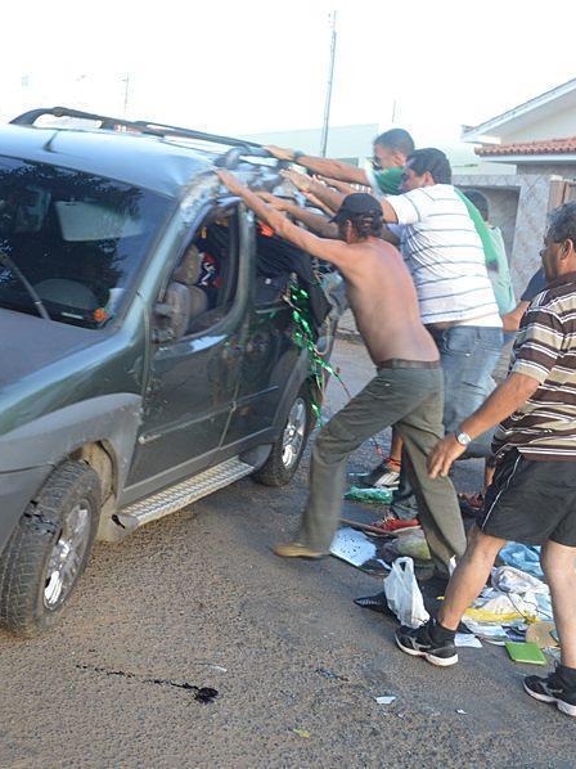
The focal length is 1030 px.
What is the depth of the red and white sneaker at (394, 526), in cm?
604.7
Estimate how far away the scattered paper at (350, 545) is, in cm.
577.7
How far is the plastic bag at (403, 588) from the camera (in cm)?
470.3
